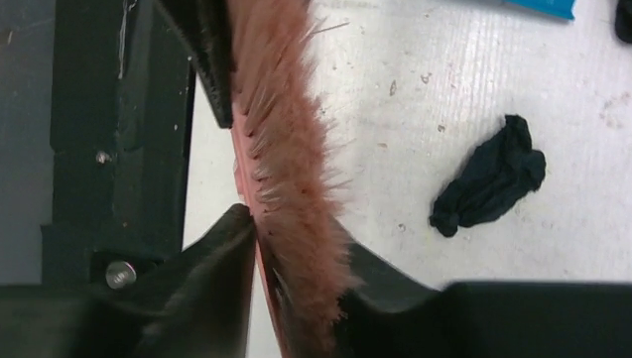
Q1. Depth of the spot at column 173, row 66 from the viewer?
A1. 34.5 centimeters

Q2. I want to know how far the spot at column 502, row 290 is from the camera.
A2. 3.6 centimeters

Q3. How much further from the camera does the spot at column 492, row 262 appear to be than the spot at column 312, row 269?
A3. 22.8 centimeters

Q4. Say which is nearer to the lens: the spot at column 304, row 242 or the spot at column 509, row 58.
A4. the spot at column 304, row 242

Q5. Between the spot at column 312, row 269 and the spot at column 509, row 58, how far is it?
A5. 26.9 centimeters

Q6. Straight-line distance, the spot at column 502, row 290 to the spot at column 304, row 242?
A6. 6.1 centimeters

